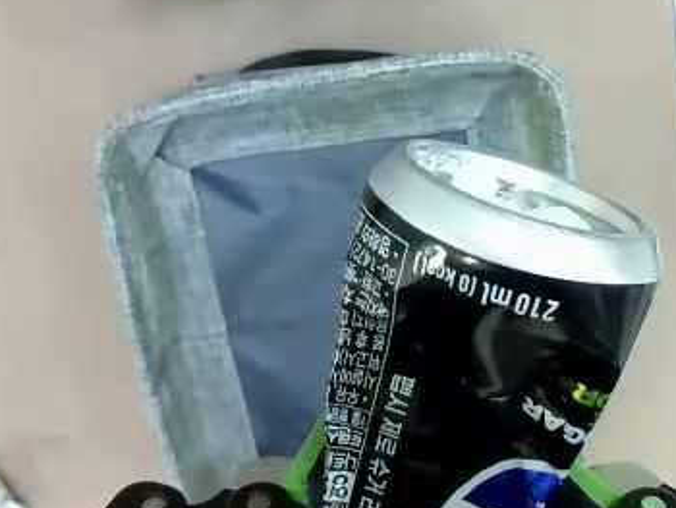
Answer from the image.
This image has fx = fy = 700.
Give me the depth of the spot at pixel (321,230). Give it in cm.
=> 39.2 centimetres.
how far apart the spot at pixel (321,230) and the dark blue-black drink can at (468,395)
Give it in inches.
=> 11.6 inches.
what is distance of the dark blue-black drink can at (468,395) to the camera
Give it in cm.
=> 10.1 centimetres.
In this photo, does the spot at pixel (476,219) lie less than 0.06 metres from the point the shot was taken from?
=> No.
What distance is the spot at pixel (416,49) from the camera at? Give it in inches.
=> 14.6 inches.
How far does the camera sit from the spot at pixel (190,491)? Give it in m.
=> 0.365 metres.
